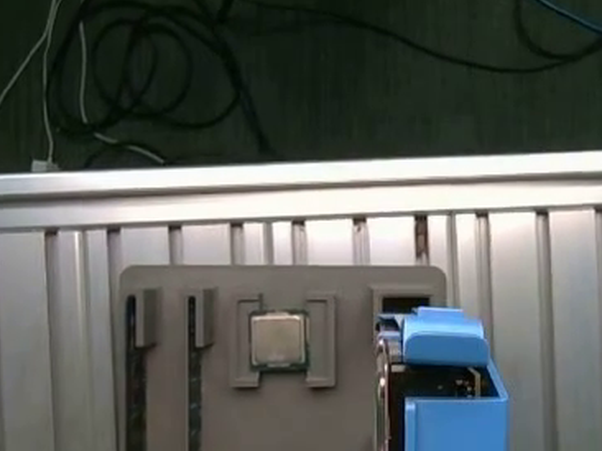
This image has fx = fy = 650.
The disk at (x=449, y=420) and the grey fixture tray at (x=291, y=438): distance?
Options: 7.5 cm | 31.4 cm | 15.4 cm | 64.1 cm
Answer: 31.4 cm
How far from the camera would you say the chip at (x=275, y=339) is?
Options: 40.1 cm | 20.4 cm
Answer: 40.1 cm
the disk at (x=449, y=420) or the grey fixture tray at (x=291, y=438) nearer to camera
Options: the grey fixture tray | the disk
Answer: the disk
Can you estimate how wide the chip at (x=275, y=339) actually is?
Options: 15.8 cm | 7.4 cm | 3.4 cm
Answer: 3.4 cm
